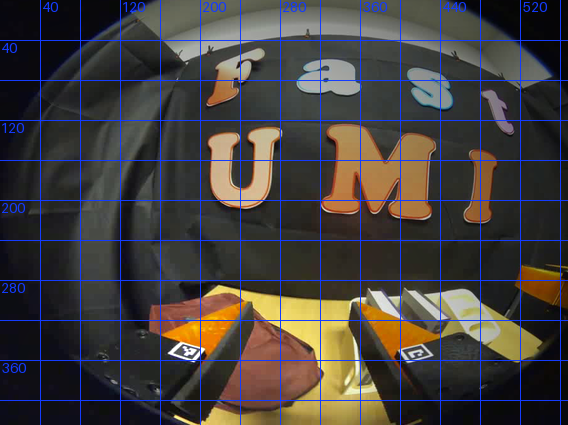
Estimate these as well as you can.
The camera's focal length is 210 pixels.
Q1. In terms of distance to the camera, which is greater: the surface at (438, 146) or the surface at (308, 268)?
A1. surface at (308, 268)

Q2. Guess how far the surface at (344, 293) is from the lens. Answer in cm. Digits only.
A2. 67.9

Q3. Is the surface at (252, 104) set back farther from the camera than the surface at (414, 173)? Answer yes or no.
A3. yes

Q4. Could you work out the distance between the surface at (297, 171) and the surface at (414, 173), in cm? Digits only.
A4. 37.6

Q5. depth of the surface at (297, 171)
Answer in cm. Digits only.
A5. 63.1

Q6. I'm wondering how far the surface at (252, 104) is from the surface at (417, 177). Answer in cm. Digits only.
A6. 64.0

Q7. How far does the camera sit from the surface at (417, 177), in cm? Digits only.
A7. 52.2

